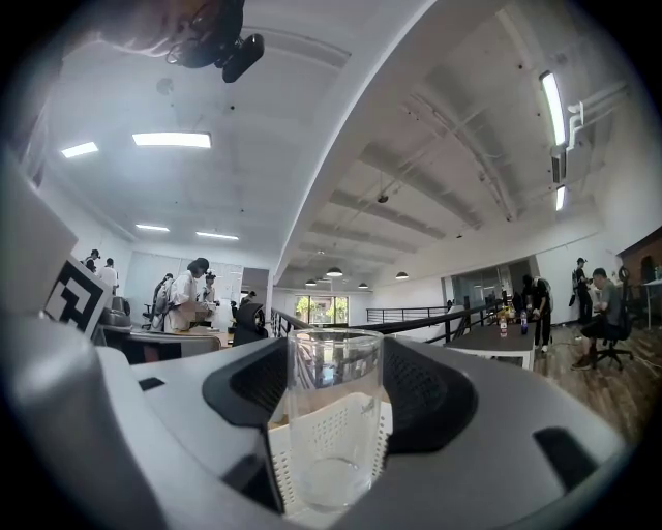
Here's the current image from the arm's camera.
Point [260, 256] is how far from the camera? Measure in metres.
5.219 metres.
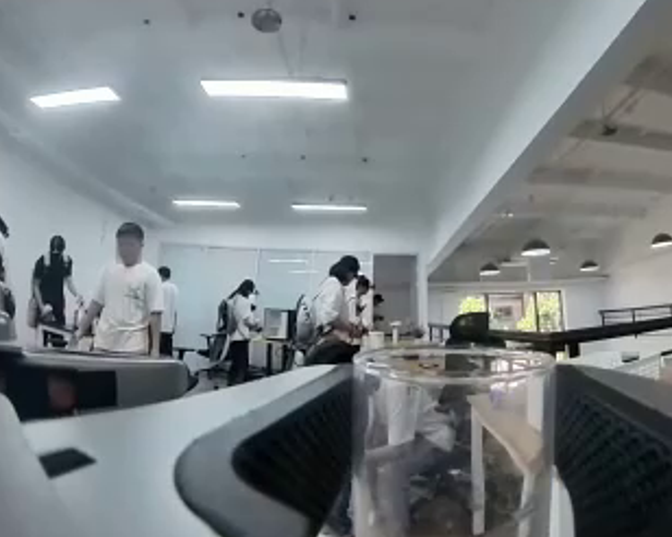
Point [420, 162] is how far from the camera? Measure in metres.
5.394 metres.
